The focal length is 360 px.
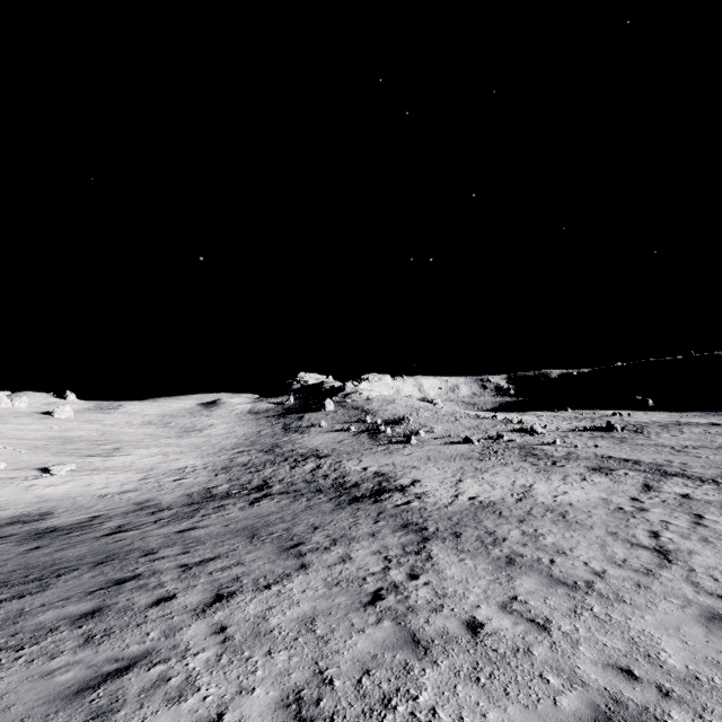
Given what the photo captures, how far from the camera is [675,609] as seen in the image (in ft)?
21.1

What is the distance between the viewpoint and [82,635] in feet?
18.9

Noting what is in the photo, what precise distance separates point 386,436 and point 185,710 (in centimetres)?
5248

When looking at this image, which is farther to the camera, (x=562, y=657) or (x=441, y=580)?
(x=441, y=580)

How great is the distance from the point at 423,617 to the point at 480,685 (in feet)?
5.94

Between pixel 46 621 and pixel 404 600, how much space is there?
6.34 m

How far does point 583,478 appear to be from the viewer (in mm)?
21516

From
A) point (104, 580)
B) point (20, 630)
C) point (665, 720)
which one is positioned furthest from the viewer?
point (104, 580)

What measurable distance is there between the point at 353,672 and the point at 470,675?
151cm

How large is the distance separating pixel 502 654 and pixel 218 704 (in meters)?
3.75

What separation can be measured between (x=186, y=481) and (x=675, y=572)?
29857mm

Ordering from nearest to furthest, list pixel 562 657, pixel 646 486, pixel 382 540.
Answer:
pixel 562 657 → pixel 382 540 → pixel 646 486

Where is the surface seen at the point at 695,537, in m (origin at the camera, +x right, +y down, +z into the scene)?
(9.90, 5.23, 10.69)

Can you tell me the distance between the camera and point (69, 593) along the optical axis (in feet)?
24.8

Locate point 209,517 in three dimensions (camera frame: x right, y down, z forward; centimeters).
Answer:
(-672, 692, 1599)

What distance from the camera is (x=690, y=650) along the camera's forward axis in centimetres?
521

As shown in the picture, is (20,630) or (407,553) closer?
(20,630)

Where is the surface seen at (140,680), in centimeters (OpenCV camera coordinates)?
(-277, 402, 454)

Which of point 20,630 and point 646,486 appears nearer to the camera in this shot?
point 20,630

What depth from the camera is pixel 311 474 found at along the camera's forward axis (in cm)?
2903

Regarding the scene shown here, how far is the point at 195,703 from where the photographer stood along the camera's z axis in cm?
415

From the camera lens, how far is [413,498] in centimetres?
1778

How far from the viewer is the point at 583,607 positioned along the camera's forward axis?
6531 mm
